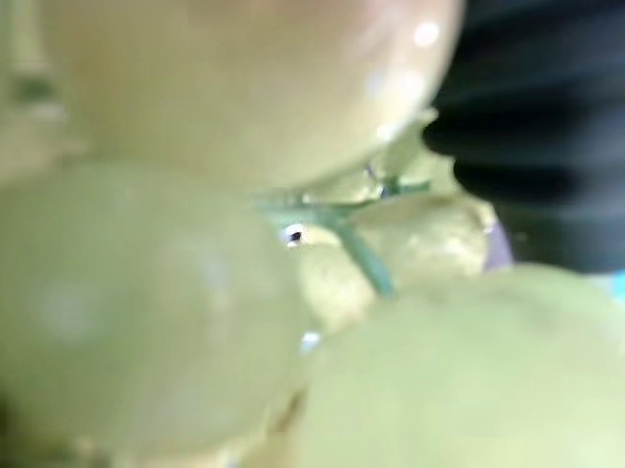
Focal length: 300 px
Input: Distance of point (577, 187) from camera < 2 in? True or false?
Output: False
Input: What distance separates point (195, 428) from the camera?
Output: About 4.2 in from the camera.
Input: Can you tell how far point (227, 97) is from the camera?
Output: Its depth is about 3.9 in.
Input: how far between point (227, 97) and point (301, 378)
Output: ~3.6 in
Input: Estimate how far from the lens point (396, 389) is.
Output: Depth: 3.5 in.
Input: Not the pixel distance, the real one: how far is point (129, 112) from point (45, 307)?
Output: Roughly 2.4 in.
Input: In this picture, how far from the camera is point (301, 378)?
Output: 3.7 in from the camera.
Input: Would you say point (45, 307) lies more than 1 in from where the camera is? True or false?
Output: True
